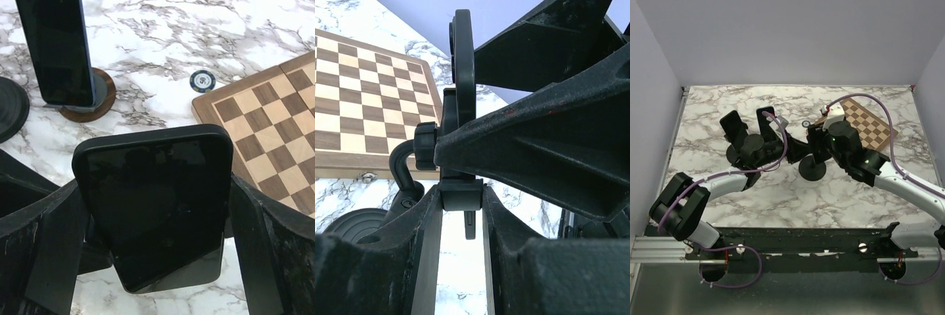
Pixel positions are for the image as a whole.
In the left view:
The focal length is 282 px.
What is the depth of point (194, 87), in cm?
43.1
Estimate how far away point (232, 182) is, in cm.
13.6
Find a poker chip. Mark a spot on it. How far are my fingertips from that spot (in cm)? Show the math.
Where the fingertips would meet: pixel (160, 182), depth: about 14.9 cm
Poker chip: pixel (203, 81), depth: about 43.4 cm
Ahead = object depth - fingertip depth = 43.4 - 14.9 = 28.5 cm
Right of the fingertips: about 5.6 cm
Down from the fingertips: about -11.9 cm
Distance = sqrt(ahead^2 + right^2 + down^2) = sqrt(28.5^2 + 5.6^2 + (-11.9)^2) = 31.4 cm
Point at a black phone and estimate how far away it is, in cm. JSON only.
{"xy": [156, 201], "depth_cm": 13.7}
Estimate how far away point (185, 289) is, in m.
0.338
